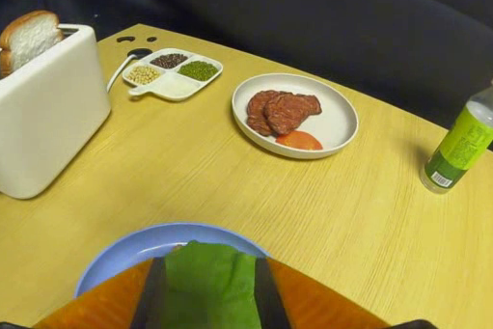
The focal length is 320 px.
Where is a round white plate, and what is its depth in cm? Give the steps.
Position in the image: (334, 126)
Endpoints: (232, 98), (355, 133)
Size in the image = sqrt((355 - 232)**2 + (133 - 98)**2) = 128 px
Real size ~ 20.6 cm
Distance from the camera = focal length * real size / size in the image = 320 * 20.6 / 128 = 51.5 cm
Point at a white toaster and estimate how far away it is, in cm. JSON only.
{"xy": [25, 117], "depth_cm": 29.7}
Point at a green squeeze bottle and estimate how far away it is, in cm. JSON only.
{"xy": [479, 122], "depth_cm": 28.8}
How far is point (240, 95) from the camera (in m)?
0.512
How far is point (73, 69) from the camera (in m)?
0.352
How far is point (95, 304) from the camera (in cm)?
9.8
